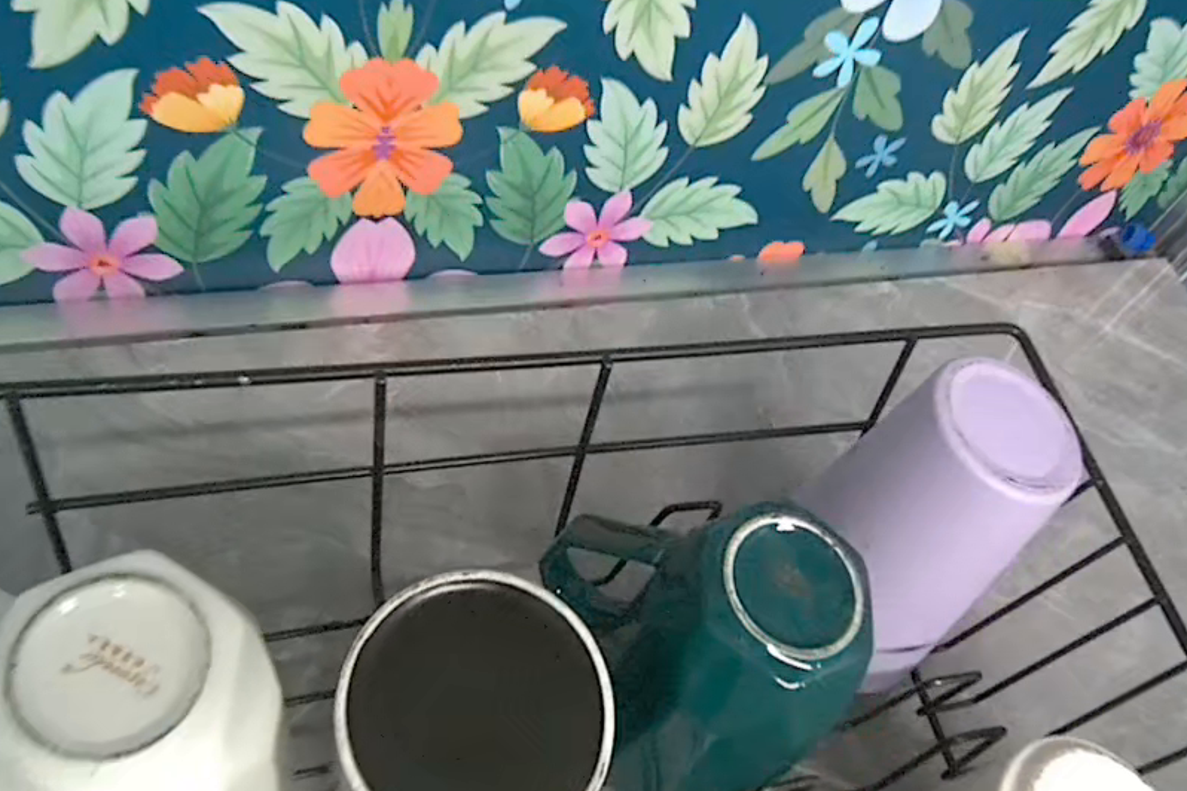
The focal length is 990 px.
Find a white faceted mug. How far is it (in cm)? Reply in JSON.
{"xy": [122, 747], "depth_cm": 23.8}
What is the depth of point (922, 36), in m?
0.523
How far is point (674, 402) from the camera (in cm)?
51.8
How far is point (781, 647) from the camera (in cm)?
29.6
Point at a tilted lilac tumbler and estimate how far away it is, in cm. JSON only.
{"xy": [951, 482], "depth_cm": 34.1}
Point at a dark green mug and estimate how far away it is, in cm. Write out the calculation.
Position in the image: (728, 660)
Edge pixels: (687, 529), (775, 782)
Span in pixels = √((775 - 687)² + (782 - 529)²) = 268 px
Physical span ≈ 8.4 cm
Depth = focal length × physical span / span in pixels = 990 × 8.4 / 268 = 31.0 cm
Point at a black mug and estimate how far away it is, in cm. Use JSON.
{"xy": [472, 724], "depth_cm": 27.8}
